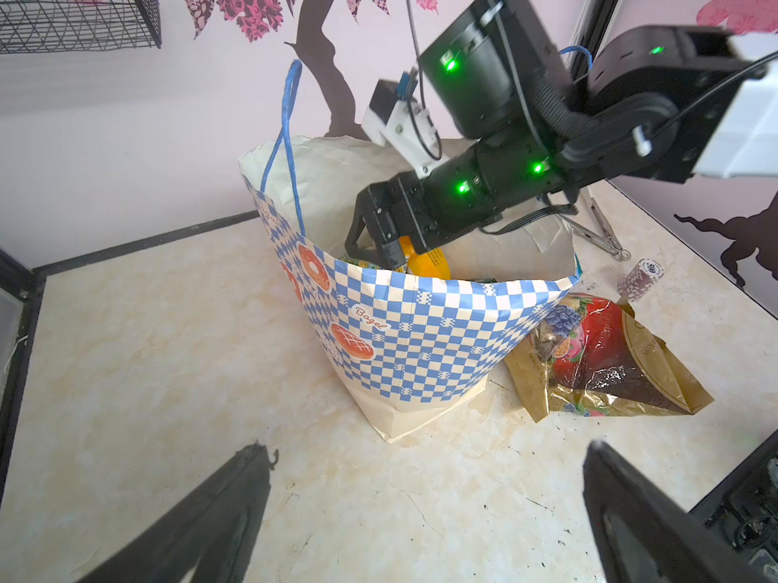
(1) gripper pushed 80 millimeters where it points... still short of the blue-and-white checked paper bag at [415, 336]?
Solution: Yes.
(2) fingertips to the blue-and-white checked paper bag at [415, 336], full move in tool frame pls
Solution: Left 4 millimeters, down 73 millimeters, forward 157 millimeters.
